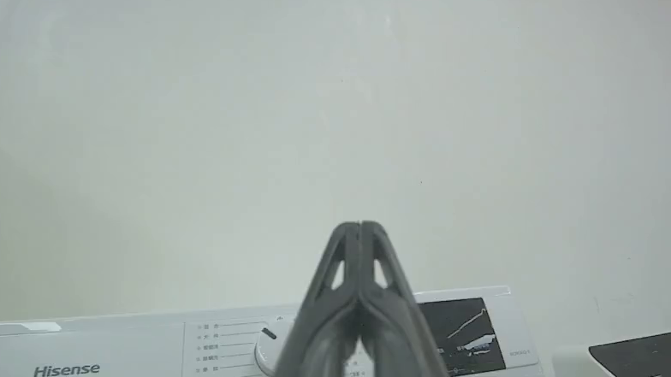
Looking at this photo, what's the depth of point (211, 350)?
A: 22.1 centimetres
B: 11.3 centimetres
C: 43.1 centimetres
C
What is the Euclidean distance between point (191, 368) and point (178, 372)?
1.2 centimetres
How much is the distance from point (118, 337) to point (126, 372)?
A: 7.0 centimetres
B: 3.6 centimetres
B
